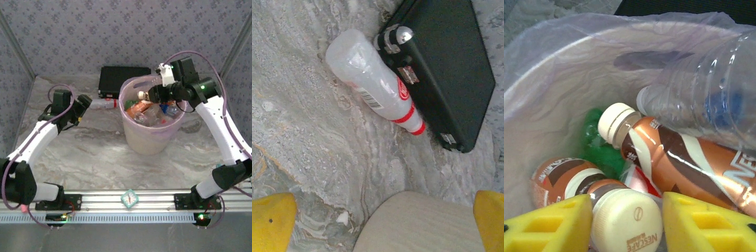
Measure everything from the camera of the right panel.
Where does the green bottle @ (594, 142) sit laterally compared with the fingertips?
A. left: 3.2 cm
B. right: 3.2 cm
A.
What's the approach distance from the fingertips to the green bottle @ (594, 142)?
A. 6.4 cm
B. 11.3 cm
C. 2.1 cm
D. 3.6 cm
B.
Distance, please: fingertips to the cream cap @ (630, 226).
1.4 cm
